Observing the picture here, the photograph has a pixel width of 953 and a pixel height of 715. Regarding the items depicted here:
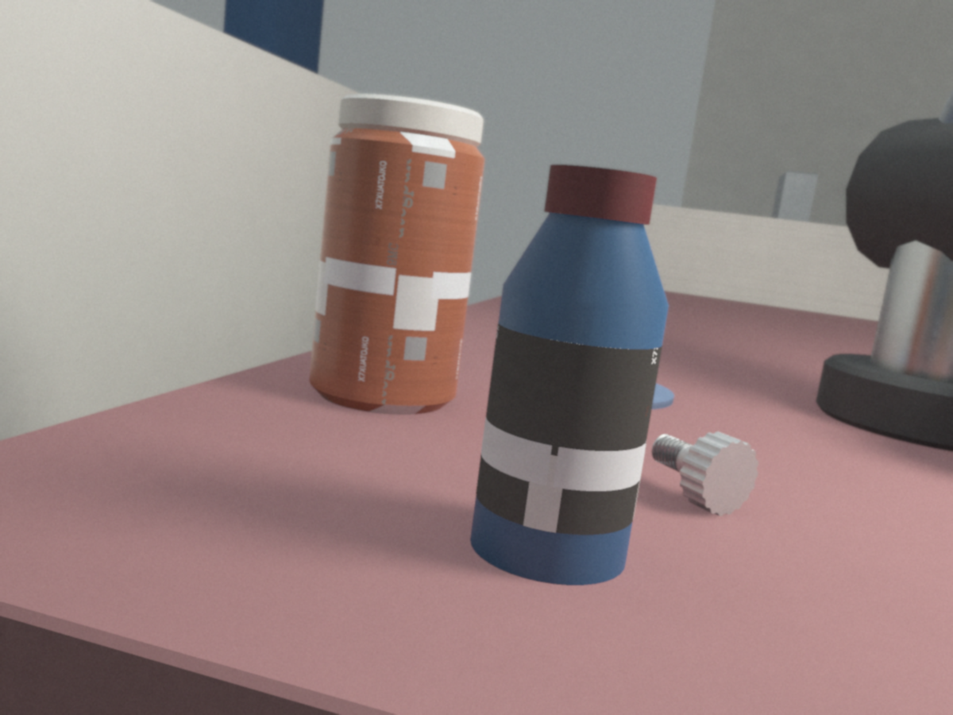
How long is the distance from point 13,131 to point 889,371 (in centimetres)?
61.6

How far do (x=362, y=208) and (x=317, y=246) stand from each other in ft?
2.448

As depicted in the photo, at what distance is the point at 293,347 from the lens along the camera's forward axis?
1063mm

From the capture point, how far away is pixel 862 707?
0.180 metres

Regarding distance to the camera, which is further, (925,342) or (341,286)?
(925,342)

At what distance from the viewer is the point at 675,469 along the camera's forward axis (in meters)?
0.312

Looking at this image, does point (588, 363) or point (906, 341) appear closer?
point (588, 363)

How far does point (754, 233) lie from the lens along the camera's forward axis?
56.30 inches

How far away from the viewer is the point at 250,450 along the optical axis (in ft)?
0.994

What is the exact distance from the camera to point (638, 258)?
21.6 cm

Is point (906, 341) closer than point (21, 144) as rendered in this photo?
Yes

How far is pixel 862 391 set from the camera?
47.3 centimetres

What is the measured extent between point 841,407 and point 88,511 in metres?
0.420

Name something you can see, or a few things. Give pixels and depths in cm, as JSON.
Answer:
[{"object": "bolt", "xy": [711, 469], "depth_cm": 28.7}]

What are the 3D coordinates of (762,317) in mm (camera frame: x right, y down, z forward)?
(416, -58, 1172)

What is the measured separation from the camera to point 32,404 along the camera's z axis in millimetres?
641

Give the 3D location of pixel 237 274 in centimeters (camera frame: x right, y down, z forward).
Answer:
(-26.8, -9.3, 90.0)
